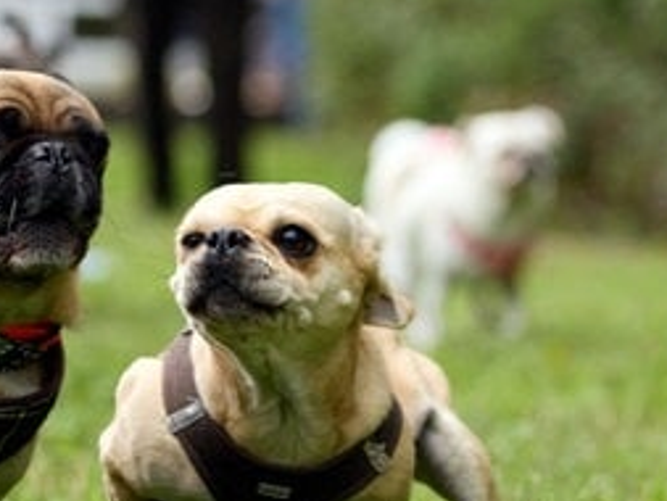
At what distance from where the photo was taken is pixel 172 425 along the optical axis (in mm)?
3588

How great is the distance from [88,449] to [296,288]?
7.47ft

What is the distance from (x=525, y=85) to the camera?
15343mm

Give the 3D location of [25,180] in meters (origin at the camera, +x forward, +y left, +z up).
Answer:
(3.48, 0.46, 0.10)

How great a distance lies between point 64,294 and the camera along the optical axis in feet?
11.9

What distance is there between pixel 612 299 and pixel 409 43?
741 cm

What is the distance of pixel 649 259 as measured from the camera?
12.7 metres

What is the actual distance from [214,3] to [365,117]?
7728 mm

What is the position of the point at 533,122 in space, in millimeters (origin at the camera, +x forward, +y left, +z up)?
(8979, -782, 499)

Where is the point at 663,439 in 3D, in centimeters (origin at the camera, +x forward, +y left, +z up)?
(595, -85, -49)

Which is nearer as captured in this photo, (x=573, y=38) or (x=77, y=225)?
(x=77, y=225)

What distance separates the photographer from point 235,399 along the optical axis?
11.8 feet

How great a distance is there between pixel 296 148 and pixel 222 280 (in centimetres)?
1735

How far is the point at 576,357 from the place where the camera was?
7.86 m

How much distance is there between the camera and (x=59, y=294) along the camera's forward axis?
3.62 meters

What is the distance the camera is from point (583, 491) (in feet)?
16.5

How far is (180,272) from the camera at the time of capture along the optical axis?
3451 mm

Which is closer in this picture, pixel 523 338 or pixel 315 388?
pixel 315 388

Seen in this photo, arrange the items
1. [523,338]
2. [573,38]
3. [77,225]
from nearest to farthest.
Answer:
1. [77,225]
2. [523,338]
3. [573,38]

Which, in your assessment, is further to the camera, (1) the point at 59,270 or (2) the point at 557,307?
(2) the point at 557,307

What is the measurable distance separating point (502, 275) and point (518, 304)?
26 cm

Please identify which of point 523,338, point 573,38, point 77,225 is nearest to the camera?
point 77,225

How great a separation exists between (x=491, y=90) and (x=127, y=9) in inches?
173
